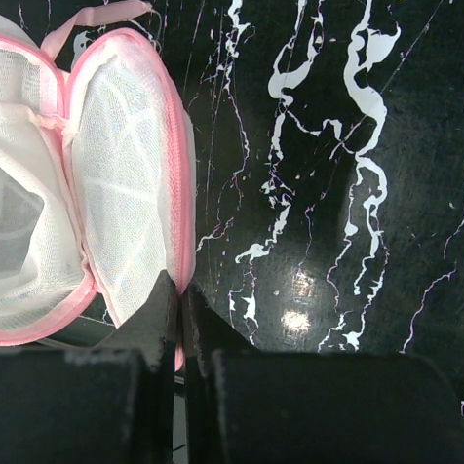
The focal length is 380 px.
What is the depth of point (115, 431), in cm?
3.0
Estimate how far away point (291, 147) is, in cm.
22.2
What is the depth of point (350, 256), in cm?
22.6
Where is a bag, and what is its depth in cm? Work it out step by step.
Pixel: (32, 183)
Opposite edges: (32, 41), (32, 340)
Size in pixels = 340 - 41 = 299 px
True size ≈ 15.9 cm
Distance from the camera = focal length · true size / size in pixels = 380 · 15.9 / 299 = 20.2 cm
